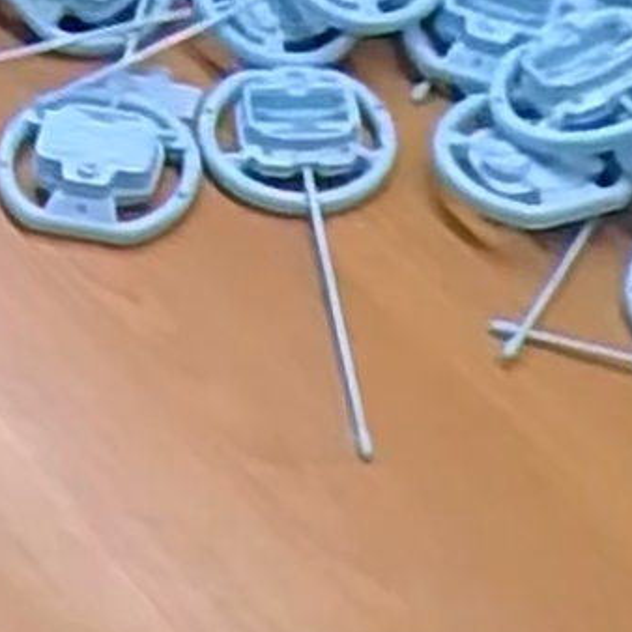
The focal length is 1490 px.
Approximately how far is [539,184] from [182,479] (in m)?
0.272

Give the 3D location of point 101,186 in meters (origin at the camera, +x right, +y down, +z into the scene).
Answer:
(-0.112, -0.068, 0.774)

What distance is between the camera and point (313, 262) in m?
0.792

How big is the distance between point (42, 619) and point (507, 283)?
1.020 feet

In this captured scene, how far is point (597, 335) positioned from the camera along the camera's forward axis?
0.774 meters

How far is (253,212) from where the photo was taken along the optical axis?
0.811 m

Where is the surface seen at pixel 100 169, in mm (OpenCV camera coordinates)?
(-113, -77, 776)

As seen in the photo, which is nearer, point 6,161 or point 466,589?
point 466,589

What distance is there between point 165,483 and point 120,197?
175 mm

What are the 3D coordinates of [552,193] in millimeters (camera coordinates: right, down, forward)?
(127, -66, 821)

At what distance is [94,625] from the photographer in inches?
24.74

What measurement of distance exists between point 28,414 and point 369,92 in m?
0.300

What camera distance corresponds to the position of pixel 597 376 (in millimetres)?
764

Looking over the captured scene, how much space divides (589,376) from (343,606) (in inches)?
7.55

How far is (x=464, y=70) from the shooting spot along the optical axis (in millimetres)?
891

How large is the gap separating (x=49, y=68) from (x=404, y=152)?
20.9cm

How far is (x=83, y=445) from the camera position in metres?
0.683

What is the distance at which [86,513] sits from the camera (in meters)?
0.662

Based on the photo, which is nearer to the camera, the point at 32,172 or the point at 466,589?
the point at 466,589

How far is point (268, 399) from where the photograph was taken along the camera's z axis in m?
0.722
